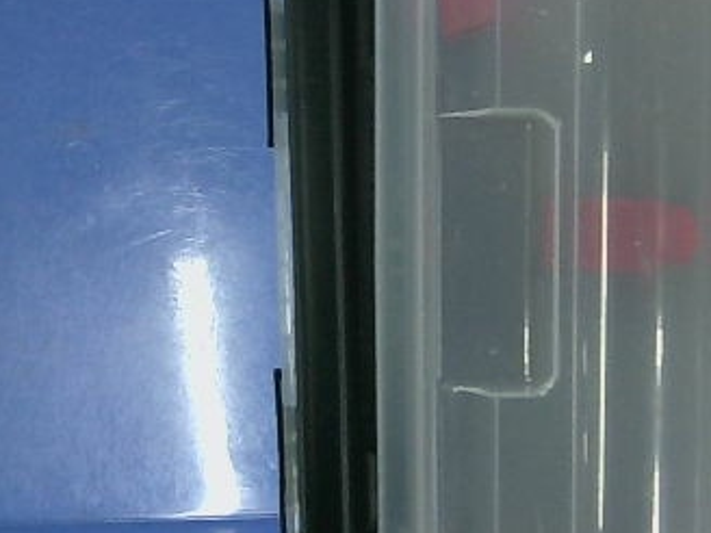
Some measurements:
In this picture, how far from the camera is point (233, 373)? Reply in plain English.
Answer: Depth: 47.3 cm.
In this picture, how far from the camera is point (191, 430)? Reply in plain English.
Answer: Depth: 47.8 cm.
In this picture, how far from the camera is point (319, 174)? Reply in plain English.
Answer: Depth: 29.0 cm.
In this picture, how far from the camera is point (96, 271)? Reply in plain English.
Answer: Depth: 47.2 cm.
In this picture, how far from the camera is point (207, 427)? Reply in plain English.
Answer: Depth: 47.7 cm.
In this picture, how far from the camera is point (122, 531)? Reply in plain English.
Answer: Depth: 48.2 cm.
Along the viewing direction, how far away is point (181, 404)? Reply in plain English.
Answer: It's 47.7 cm away.
